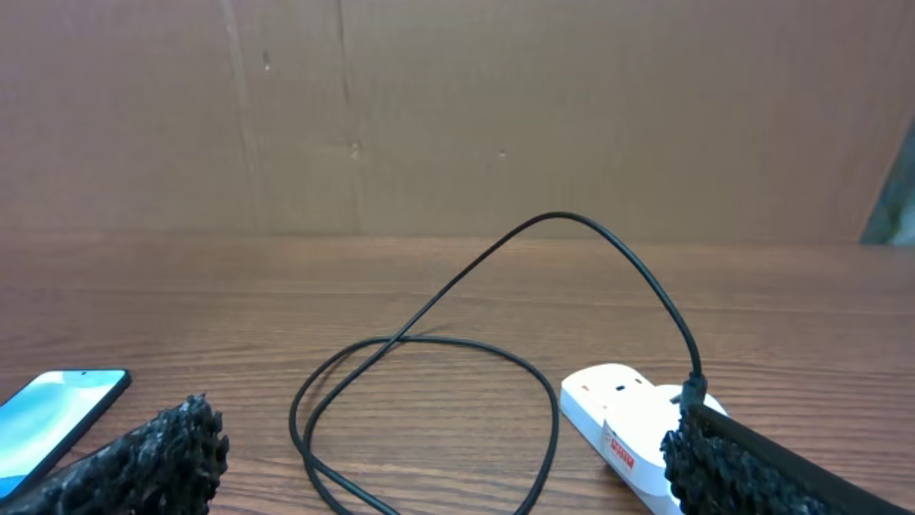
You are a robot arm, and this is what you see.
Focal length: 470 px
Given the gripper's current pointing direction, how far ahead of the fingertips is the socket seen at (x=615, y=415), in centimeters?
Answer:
13.9
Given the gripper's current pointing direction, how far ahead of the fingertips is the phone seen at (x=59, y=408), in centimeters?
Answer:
19.0
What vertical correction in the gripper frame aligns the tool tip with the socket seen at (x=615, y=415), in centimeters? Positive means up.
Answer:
-12.9
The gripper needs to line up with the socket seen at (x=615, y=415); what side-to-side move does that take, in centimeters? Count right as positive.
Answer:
+9.5
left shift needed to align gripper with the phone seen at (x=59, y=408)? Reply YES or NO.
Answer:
YES.
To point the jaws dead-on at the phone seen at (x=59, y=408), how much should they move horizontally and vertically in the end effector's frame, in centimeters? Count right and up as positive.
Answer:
(-29.5, -17.4)
